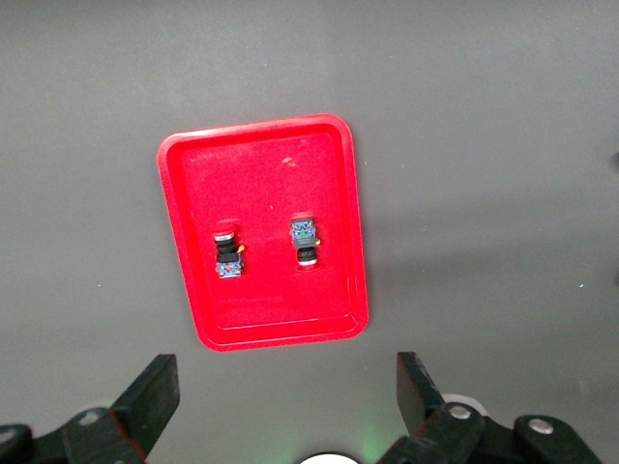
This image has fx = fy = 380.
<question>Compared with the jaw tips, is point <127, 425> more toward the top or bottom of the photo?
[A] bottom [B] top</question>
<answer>A</answer>
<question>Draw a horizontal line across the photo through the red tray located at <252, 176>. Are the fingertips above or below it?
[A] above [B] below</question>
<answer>B</answer>
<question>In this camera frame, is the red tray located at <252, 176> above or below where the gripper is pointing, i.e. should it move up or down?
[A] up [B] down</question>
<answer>A</answer>
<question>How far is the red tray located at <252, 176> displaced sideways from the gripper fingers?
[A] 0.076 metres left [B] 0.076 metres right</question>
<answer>A</answer>
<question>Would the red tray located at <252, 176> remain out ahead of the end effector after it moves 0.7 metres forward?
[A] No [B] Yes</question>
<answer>A</answer>
